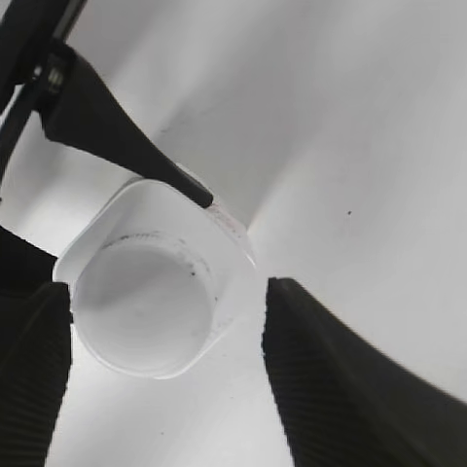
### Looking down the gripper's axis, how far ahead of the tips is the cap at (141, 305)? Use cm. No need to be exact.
1

